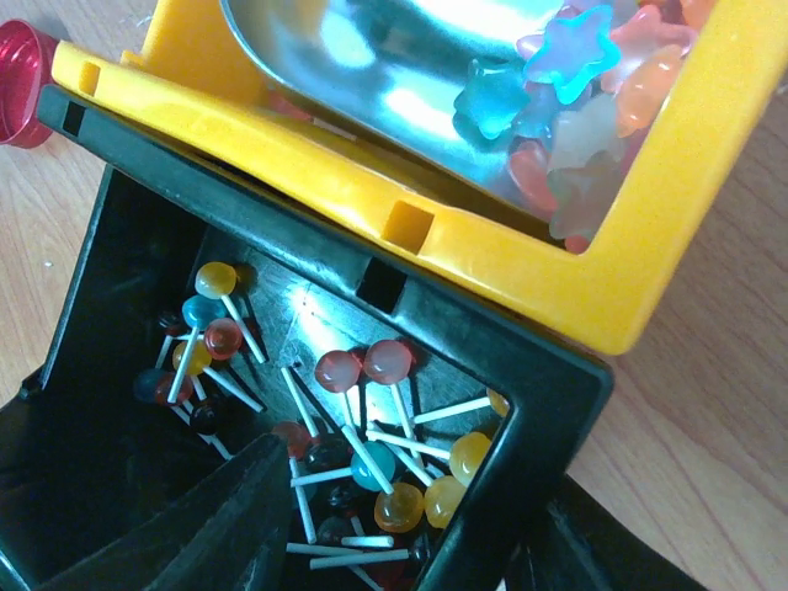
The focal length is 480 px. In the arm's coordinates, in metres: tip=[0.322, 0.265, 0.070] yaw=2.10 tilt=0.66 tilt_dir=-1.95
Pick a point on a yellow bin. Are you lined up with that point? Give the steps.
Yellow bin: at (727, 91)
Where the gripper would land if lowered vertically: (477, 419)
Error right in the image ≈ 0.053 m
Error up in the image ≈ 0.055 m
Image right, in the arm's axes = (cos(yaw), sin(yaw)) = (cos(2.10), sin(2.10)) = (-0.505, 0.863)
Image up, in the arm's axes = (-sin(yaw), cos(yaw)) = (-0.863, -0.505)
Move = error right * image right + error up * image up = 0.053 * (-0.505, 0.863) + 0.055 * (-0.863, -0.505) = (-0.074, 0.018) m
Target = tip + move = (0.322, 0.265) + (-0.074, 0.018) = (0.248, 0.283) m
Length of the move = sqrt((-0.074)^2 + 0.018^2) = 0.076 m
Lined up (within 0.02 m)? 0.076 >= 0.02, so no
